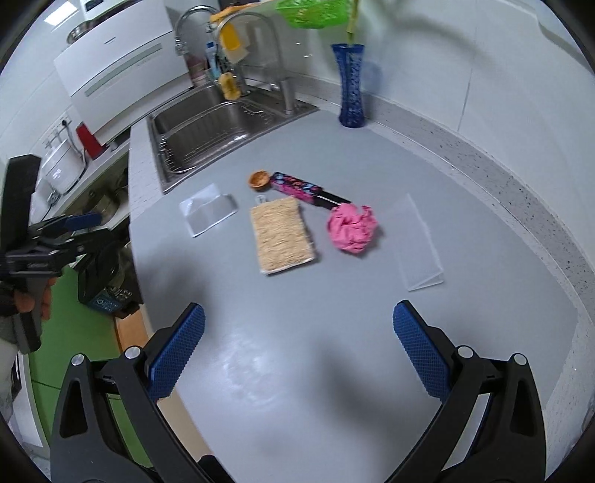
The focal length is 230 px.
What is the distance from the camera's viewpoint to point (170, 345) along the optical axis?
73 millimetres

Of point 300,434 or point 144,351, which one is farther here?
point 300,434

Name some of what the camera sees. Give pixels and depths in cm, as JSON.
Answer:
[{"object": "patterned box", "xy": [297, 187], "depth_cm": 31.4}, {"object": "nutshell", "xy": [259, 180], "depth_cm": 35.5}]

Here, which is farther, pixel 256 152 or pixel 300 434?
pixel 256 152

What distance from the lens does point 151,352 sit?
0.066m

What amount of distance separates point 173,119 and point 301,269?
1016 millimetres

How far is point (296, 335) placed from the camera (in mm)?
229

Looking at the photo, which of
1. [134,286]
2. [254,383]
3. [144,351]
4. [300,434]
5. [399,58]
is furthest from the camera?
[134,286]

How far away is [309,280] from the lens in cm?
26.2

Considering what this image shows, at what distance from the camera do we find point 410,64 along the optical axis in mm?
270

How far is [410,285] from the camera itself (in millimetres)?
234

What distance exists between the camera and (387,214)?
11.62 inches

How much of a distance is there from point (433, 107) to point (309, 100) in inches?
13.33

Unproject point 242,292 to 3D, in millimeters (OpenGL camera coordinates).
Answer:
(-66, -63, -265)

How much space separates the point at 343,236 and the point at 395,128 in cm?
30.1

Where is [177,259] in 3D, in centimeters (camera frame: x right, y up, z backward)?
(-17.8, -2.8, -30.7)

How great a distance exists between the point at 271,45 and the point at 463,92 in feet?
1.908

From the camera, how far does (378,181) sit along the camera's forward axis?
331 mm
